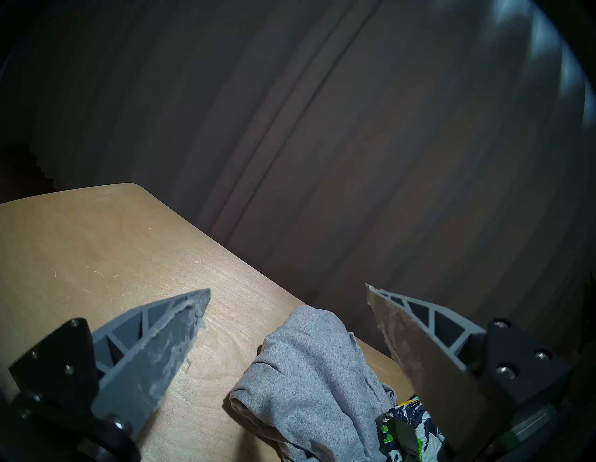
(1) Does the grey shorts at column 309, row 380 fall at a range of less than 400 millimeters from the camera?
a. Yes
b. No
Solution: a
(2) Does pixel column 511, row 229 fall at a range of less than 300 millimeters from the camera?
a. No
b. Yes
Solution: a
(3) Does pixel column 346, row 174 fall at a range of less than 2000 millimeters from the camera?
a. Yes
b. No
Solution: a
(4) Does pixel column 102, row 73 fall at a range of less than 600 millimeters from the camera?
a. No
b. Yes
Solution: a
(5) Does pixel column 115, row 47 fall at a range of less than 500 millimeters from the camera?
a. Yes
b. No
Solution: b
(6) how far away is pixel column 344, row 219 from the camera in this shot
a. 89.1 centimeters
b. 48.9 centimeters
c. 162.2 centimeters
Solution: a
